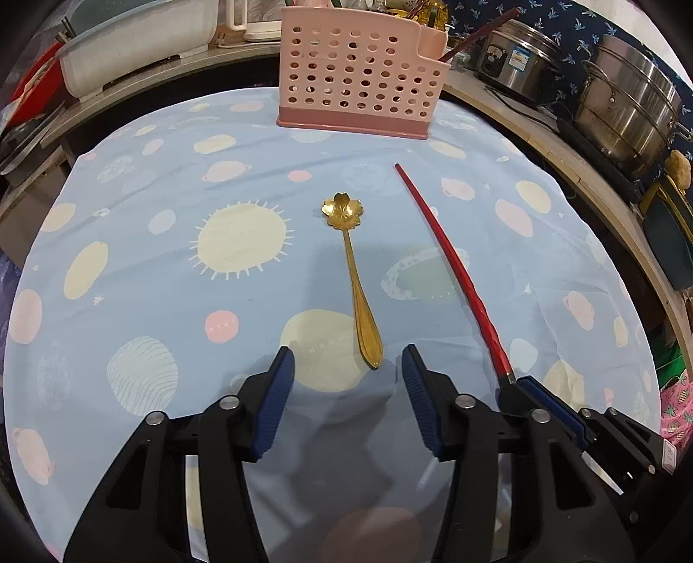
Who's farther from the camera here, pixel x=338, y=62 or pixel x=277, y=249? pixel x=338, y=62
So is pixel x=298, y=82 further from the camera than 10 cm, would you say? Return a boolean. true
Relative to the camera, is pixel x=484, y=321 farther off than pixel x=296, y=173? Return a boolean. false
